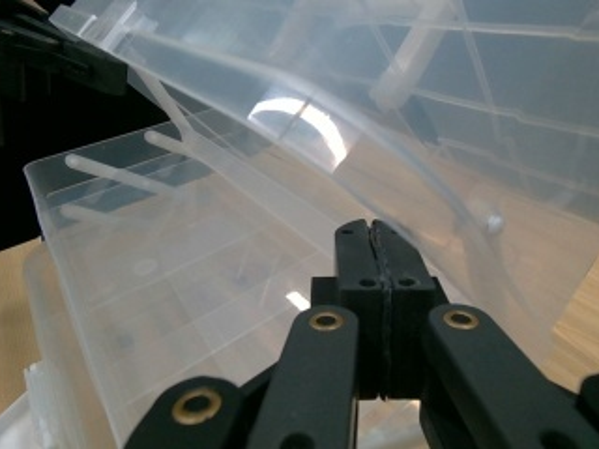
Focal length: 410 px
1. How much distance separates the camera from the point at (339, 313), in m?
Roughly 0.07 meters from the viewpoint.
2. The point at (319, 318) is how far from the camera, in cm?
Its depth is about 7 centimeters.
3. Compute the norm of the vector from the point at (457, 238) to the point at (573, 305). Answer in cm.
I get 34 centimeters.
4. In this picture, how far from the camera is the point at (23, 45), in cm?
Roughly 29 centimeters from the viewpoint.
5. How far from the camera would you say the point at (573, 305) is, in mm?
It's about 345 millimeters away.
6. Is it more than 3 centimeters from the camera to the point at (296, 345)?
Yes
